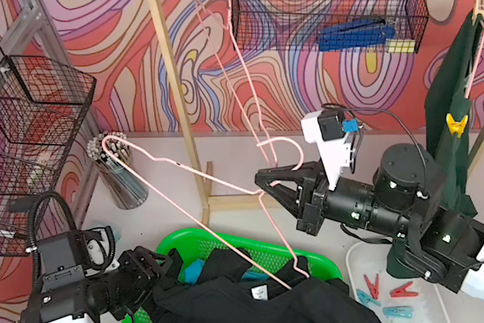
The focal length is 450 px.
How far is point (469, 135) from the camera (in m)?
0.96
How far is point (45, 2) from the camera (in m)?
0.97
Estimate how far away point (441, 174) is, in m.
0.47
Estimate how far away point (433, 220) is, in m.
0.54
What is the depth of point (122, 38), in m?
1.04
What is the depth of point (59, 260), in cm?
60.3
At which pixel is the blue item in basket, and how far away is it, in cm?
(345, 35), 83.6 cm
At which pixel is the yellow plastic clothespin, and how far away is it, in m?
(457, 127), 0.645 m
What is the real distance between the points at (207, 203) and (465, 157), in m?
0.58
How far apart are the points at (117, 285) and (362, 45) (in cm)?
59.5
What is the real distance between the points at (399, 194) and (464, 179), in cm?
57.9
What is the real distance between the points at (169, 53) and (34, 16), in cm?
44.8
